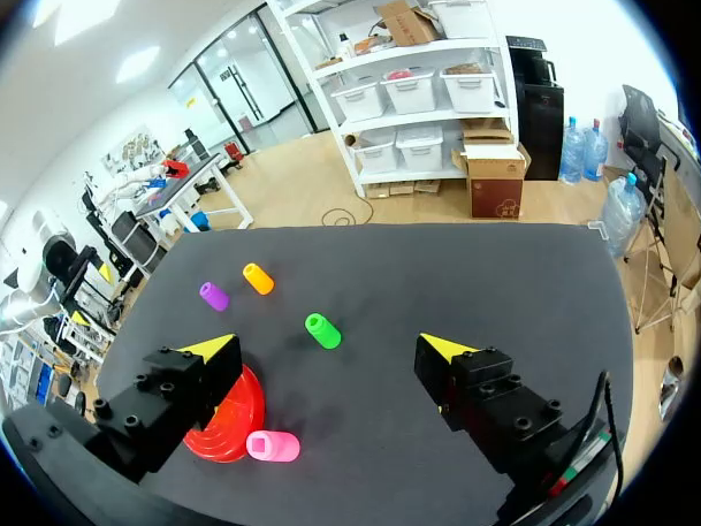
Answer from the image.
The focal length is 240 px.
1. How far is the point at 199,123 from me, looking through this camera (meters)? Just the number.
3.588
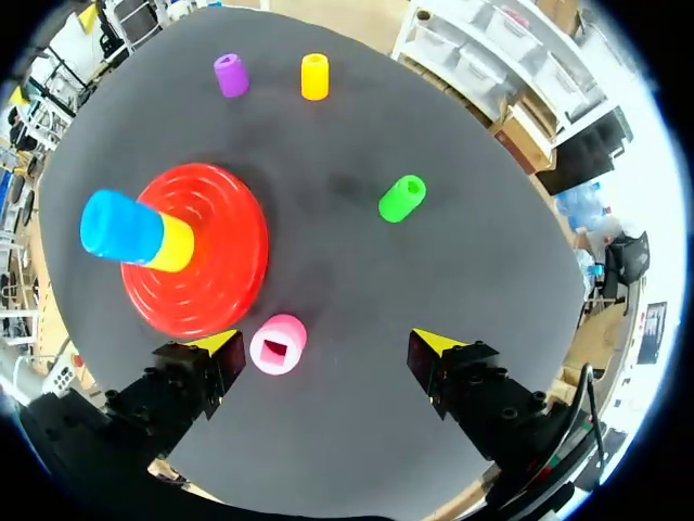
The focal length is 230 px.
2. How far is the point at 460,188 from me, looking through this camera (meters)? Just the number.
0.223
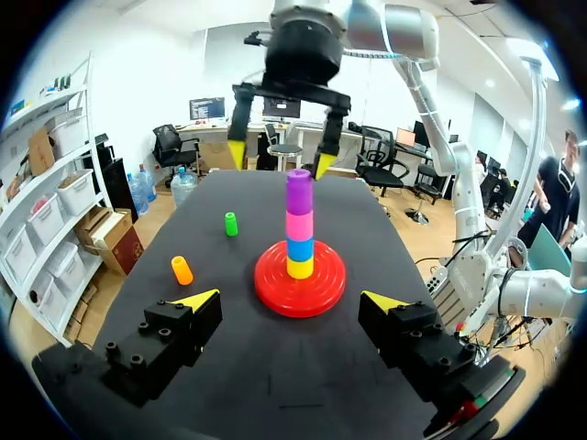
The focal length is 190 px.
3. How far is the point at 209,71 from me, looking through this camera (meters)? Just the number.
2.232
